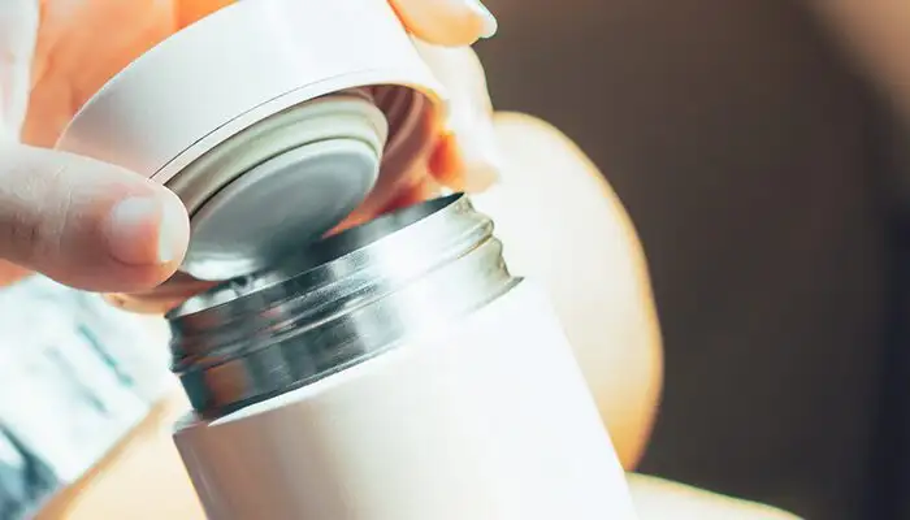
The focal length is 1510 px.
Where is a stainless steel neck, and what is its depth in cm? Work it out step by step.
Position in the image: (337, 303)
Edges: (176, 371), (493, 238)
Apparent size = √((493 - 176)² + (371 - 238)²) = 344 px
True size ≈ 5.3 cm
Distance = focal length · true size / apparent size = 1510 · 5.3 / 344 = 23.3 cm
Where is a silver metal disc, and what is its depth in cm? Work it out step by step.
Position in the image: (278, 207)
Edges: (185, 264), (375, 152)
Apparent size = √((375 - 185)² + (264 - 152)²) = 221 px
True size ≈ 3.5 cm
Distance = focal length · true size / apparent size = 1510 · 3.5 / 221 = 23.9 cm
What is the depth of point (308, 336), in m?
0.231
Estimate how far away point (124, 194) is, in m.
0.209
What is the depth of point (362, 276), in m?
0.234
